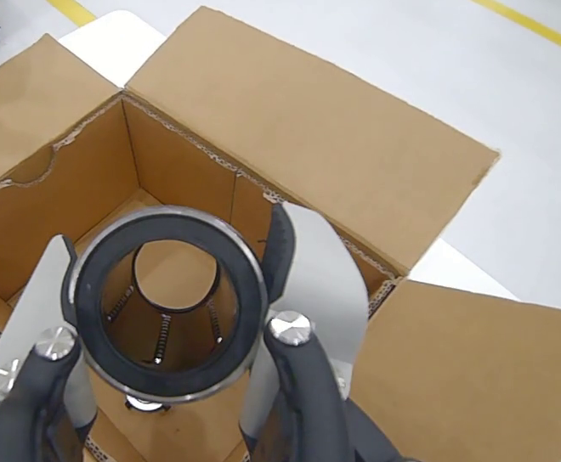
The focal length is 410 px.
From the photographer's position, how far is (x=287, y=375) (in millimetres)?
82

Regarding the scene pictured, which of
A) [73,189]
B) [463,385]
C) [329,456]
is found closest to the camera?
[329,456]

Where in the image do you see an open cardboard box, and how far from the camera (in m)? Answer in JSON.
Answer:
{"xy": [314, 134], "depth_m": 0.346}

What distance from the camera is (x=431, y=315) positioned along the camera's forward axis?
0.277 metres

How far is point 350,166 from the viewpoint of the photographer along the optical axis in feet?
1.106

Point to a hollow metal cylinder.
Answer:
[169,309]

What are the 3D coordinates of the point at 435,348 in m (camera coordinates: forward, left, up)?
(0.256, -0.088, -0.069)

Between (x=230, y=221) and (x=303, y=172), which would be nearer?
(x=303, y=172)

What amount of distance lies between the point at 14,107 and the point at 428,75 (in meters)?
1.607

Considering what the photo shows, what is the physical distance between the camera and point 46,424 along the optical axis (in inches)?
2.67

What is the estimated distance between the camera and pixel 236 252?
0.106 m

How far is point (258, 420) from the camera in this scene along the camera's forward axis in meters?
0.093

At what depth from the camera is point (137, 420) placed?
0.369 meters

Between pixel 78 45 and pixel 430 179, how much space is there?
0.594 meters

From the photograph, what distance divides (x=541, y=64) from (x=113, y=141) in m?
1.901

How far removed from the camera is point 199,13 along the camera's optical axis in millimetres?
405

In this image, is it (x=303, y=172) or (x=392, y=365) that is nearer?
(x=392, y=365)

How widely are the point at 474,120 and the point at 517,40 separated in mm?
563

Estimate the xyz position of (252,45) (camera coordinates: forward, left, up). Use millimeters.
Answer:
(381, 26, 172)
